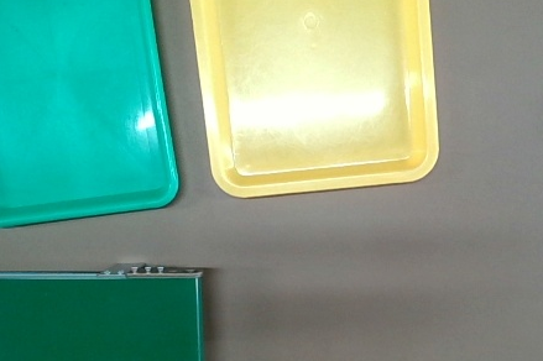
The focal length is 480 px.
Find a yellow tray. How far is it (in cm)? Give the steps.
Position in the image: (314, 63)
Edges: (198, 63), (432, 47)
Span in the image = sqrt((432 - 198)^2 + (63 - 47)^2) = 235 px
Actual span: about 26.5 cm
Depth = focal length * actual span / span in the image = 480 * 26.5 / 235 = 54.1 cm
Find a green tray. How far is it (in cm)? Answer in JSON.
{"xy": [43, 74], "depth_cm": 56.2}
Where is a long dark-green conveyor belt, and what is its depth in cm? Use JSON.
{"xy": [56, 340], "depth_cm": 53.5}
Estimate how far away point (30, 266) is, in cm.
59.3
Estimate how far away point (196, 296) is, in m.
0.54
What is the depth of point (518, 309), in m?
0.60
